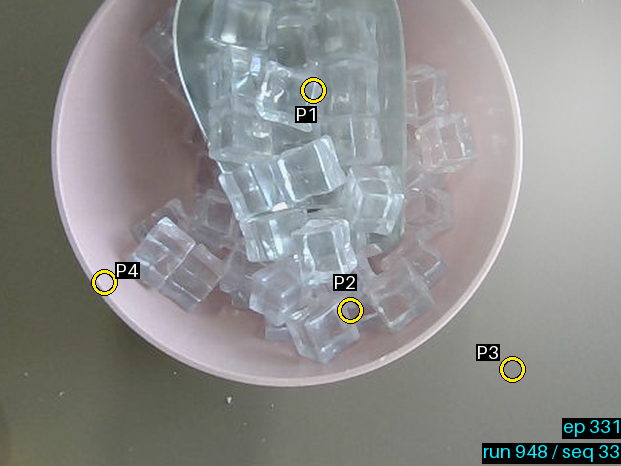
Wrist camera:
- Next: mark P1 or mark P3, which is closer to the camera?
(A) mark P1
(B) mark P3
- A
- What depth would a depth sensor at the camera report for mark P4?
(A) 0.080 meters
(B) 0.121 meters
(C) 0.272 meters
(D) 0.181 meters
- C
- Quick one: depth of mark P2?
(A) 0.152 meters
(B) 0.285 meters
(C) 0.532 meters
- B
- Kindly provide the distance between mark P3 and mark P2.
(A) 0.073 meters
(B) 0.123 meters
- B
